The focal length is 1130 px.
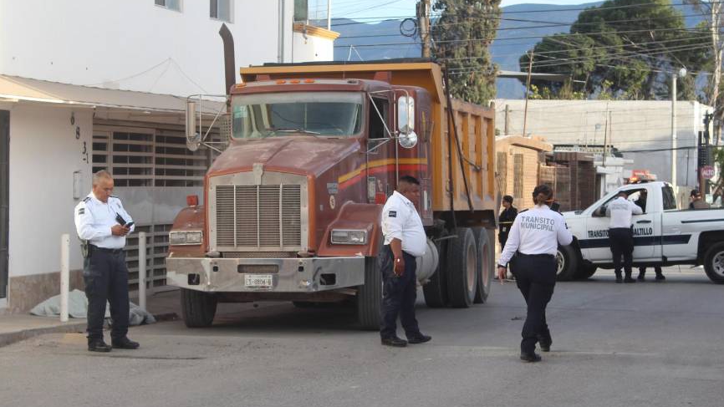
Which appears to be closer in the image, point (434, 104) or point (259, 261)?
point (259, 261)

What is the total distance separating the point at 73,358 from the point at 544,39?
64.2 m

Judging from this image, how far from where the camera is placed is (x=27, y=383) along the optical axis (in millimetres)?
10198

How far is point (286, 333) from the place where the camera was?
13.8 meters

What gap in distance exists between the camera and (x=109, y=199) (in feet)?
41.2

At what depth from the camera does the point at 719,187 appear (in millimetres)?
54375

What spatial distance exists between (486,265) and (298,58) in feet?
26.9

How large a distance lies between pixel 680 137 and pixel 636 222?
39.6 m

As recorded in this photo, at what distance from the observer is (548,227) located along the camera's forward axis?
37.1 feet

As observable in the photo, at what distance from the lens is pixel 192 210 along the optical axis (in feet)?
45.6

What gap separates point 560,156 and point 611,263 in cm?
1761

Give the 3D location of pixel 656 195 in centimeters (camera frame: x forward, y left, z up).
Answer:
(2253, -591, 15)

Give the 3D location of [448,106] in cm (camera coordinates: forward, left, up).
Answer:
(1613, -124, 139)

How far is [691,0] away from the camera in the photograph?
213 feet

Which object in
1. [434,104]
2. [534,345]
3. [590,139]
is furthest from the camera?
[590,139]

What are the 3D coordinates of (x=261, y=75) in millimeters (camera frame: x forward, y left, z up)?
(15872, 1408, 1789)

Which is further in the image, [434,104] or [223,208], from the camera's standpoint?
[434,104]

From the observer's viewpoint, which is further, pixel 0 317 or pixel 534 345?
pixel 0 317

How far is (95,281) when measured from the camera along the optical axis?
1227 cm

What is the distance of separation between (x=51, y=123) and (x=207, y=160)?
484 cm

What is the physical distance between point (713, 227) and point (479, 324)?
8.91 meters

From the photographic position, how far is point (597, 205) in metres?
22.9

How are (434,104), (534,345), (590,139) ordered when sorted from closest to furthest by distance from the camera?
(534,345)
(434,104)
(590,139)
